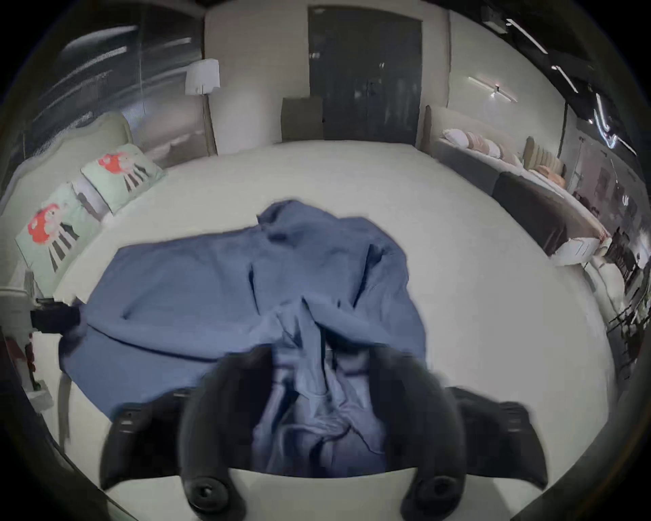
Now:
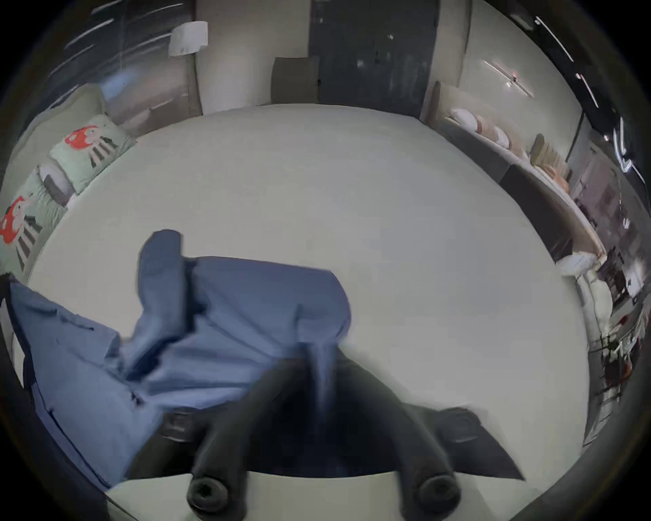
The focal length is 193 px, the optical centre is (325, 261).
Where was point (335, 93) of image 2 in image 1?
[337, 129]
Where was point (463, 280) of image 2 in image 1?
[444, 246]
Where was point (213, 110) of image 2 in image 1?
[228, 151]
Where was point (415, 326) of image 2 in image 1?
[416, 264]
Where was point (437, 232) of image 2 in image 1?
[425, 223]
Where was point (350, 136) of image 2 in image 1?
[360, 169]
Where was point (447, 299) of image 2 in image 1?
[433, 254]
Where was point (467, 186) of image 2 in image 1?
[449, 195]
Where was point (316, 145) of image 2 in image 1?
[338, 178]
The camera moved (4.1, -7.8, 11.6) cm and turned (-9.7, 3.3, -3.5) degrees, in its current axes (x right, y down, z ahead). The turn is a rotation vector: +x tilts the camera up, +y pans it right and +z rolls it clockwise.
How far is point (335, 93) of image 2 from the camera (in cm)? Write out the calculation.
Match in image 1: (337, 129)
Lens distortion: too large to triangulate
Depth by eye ~ 169.1 cm
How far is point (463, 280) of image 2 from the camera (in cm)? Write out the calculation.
Match in image 1: (444, 246)
Lens distortion: too large to triangulate
Depth by eye ~ 15.7 cm
